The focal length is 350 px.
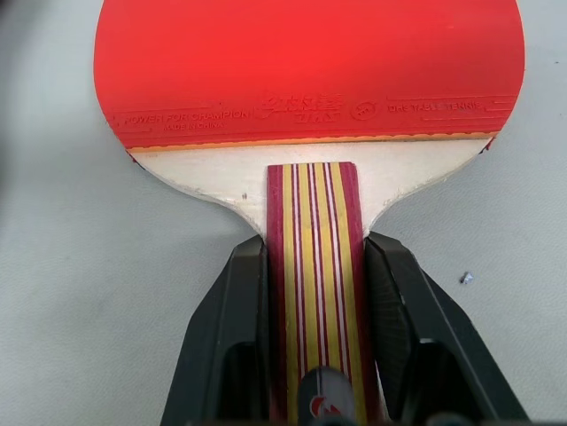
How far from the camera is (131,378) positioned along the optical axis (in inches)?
3.69

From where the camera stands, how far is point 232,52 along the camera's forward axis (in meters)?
0.108

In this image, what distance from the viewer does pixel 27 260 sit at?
10.5 centimetres

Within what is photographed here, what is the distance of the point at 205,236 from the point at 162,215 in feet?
0.053

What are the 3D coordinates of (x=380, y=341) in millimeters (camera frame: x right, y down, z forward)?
(21, 26, 71)

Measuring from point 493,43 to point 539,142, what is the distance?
0.039 metres

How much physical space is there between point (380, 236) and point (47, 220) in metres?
0.102

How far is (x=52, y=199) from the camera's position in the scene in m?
0.113

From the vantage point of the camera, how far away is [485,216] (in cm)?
11.0

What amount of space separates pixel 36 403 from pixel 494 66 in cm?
16.3

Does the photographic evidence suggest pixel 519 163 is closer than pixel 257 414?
No

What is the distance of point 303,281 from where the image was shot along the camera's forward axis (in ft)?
0.261

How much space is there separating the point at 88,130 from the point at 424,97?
0.372 ft

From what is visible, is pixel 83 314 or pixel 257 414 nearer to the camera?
pixel 257 414

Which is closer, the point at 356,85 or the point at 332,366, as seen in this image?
the point at 332,366

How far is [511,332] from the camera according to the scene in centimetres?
9.7

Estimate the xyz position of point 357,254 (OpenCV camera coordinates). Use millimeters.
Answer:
(19, 10, 84)

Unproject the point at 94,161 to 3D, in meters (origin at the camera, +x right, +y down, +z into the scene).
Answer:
(-0.063, -0.018, 0.119)

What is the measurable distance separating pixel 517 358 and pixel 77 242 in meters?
0.132

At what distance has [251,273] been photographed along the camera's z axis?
69 mm

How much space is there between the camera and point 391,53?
0.107 m
